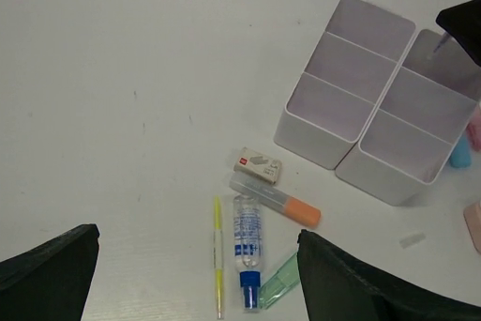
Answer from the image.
sideways alignment to the orange highlighter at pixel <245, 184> - Right 4.6 cm.
the orange highlighter forward distance from tips along the tool axis - 21.7 cm.
the yellow pen left-right offset relative to the gripper - Right 1.3 cm.
sideways alignment to the small white scrap at pixel <418, 237> - Right 26.3 cm.
the eraser at pixel <255, 163> ahead of fingertips along the gripper's axis - 24.4 cm.
